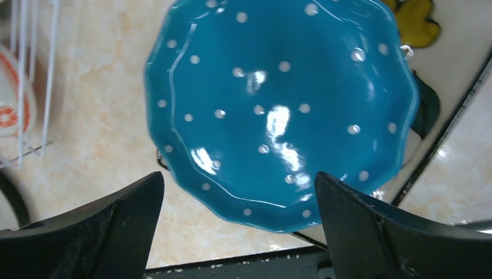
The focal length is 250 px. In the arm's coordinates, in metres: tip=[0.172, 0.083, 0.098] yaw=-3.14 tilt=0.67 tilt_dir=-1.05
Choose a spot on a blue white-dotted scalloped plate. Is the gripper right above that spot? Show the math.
Blue white-dotted scalloped plate: at (278, 110)
Spot straight below the gripper: (268, 146)
Offset right in the picture ≈ 0.007 m
Offset up in the picture ≈ 0.030 m
Picture right, in the arm's axes = (cos(yaw), sin(yaw)) = (cos(-3.14), sin(-3.14)) = (-1.000, -0.002)
Picture up, in the arm's axes = (-sin(yaw), cos(yaw)) = (0.002, -1.000)
Move = offset right * picture right + offset up * picture up = 0.007 * (-1.000, -0.002) + 0.030 * (0.002, -1.000) = (-0.007, -0.030) m
Goal = tip + move = (0.172, 0.083) + (-0.007, -0.030) = (0.165, 0.053) m
Length of the move = sqrt((-0.007)^2 + (-0.030)^2) = 0.031 m
Lined up (within 0.02 m)? 0.031 >= 0.02, so no
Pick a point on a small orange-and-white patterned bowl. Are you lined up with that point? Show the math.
Small orange-and-white patterned bowl: at (8, 104)
Spot straight below the gripper: (268, 146)
Offset right in the picture ≈ -0.275 m
Offset up in the picture ≈ 0.021 m
Picture right, in the arm's axes = (cos(yaw), sin(yaw)) = (cos(-3.14), sin(-3.14)) = (-1.000, -0.002)
Picture up, in the arm's axes = (-sin(yaw), cos(yaw)) = (0.002, -1.000)
Move = offset right * picture right + offset up * picture up = -0.275 * (-1.000, -0.002) + 0.021 * (0.002, -1.000) = (0.275, -0.020) m
Goal = tip + move = (0.172, 0.083) + (0.275, -0.020) = (0.447, 0.063) m
Length of the move = sqrt(0.275^2 + (-0.020)^2) = 0.276 m
Lined up (within 0.02 m)? 0.276 >= 0.02, so no
